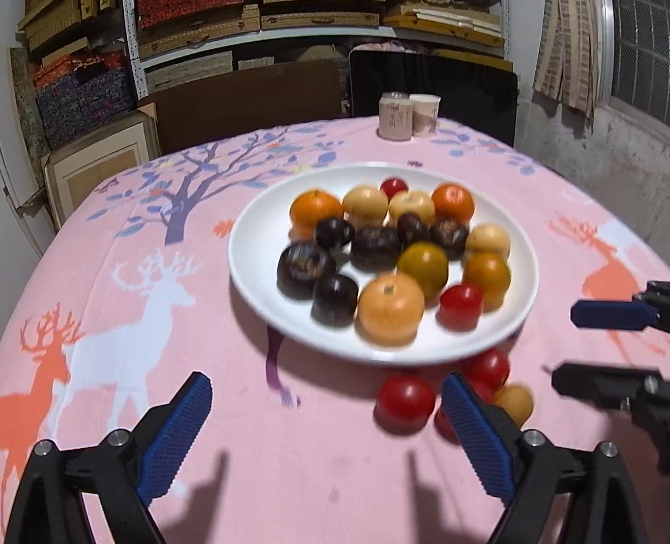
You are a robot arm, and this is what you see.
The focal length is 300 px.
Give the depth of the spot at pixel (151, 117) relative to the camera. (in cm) The depth is 98.8 cm.
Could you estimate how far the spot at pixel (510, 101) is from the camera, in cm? Estimated at 131.6 cm.
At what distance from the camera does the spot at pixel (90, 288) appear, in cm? Maybe 23.6 cm.
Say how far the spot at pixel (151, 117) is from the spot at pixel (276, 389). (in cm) Around 132.7 cm.
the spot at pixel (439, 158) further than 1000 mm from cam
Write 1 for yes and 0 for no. 0
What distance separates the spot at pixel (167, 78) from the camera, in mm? That's 983 mm.
